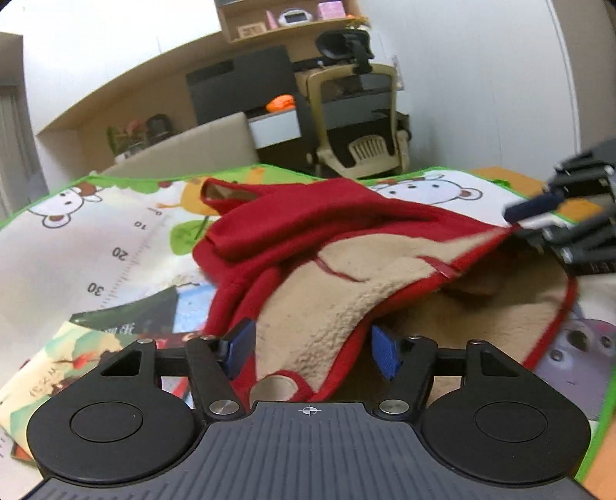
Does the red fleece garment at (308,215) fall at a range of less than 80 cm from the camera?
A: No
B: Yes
B
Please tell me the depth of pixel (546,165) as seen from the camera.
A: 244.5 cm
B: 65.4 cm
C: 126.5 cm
B
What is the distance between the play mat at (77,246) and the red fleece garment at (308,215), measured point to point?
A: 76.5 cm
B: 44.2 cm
B
